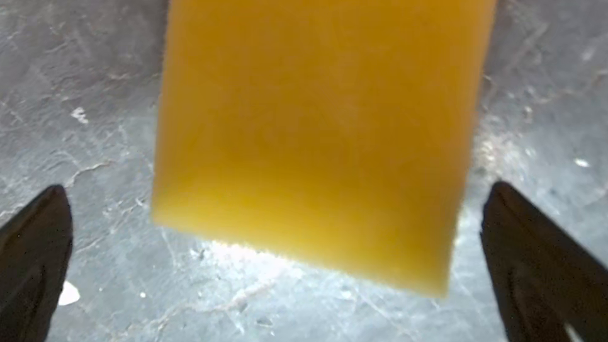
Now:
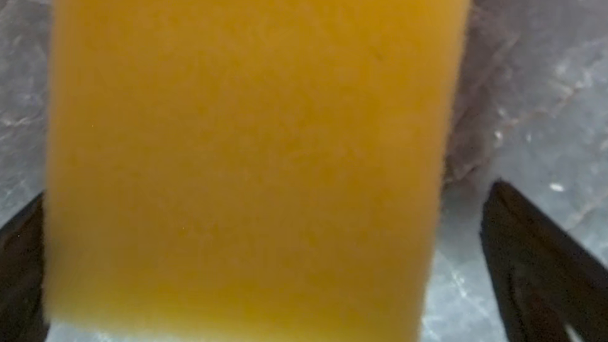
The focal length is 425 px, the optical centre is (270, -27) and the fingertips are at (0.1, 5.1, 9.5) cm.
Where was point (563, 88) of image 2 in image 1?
[588, 73]
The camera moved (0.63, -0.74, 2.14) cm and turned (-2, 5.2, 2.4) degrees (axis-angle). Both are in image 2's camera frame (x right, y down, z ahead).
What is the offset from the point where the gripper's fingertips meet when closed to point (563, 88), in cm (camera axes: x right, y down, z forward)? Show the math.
Match in image 1: (588, 73)
Lens distortion: small
With the camera's turn undone = (588, 73) rotated by (2, -5.2, -2.4) degrees = (533, 40)
Disparity in y = 40 − 88 = -48 px
Pixels from centre = 40 − (-27) = 67 px
Depth = (focal length × move down − pixels from centre × move ahead) ÷ disparity = (425 × (-0.74) − 67 × 2.14) ÷ (-48) = (-314.5 − 143.38) ÷ (-48) = -457.88 ÷ (-48) = 9.5 cm
Right of the camera ≈ 6.6 cm
Down from the camera ≈ 2.4 cm
From the fingertips = (right, down, depth) − fingertips = (6.6, 2.4, 9.5) − (0.1, 5.1, 9.5) = (6.5, -2.7, 0.0) cm
Would the fingertips close on that exact spot? no
